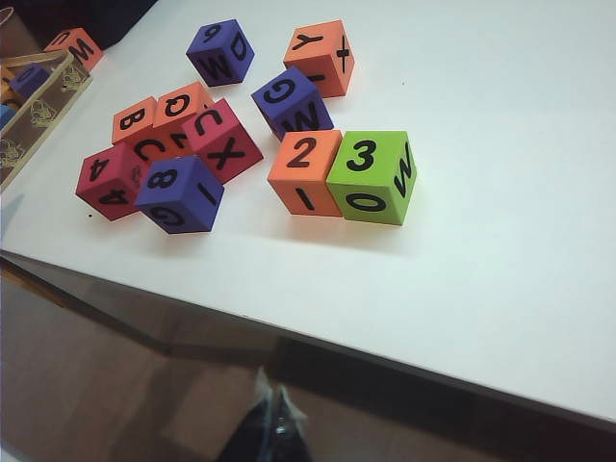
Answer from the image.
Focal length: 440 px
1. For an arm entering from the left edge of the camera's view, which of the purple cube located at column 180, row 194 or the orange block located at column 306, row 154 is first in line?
The purple cube.
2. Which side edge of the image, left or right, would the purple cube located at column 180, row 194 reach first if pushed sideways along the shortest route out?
Left.
